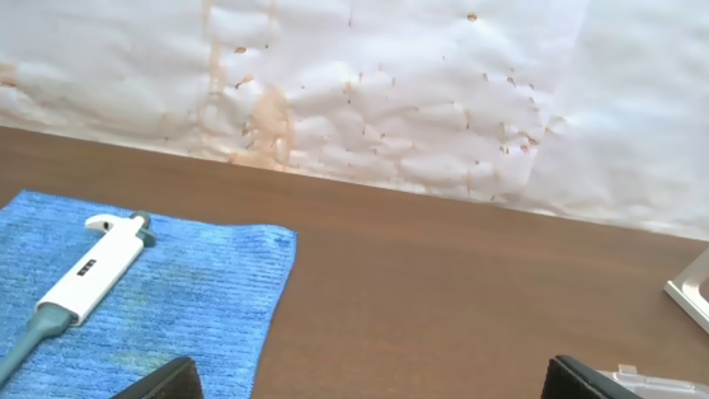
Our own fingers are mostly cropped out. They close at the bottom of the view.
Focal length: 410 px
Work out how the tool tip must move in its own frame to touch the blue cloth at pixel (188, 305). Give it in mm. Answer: 155 mm to the left, 132 mm down, 193 mm forward
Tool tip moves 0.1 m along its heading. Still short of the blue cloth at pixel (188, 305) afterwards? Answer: yes
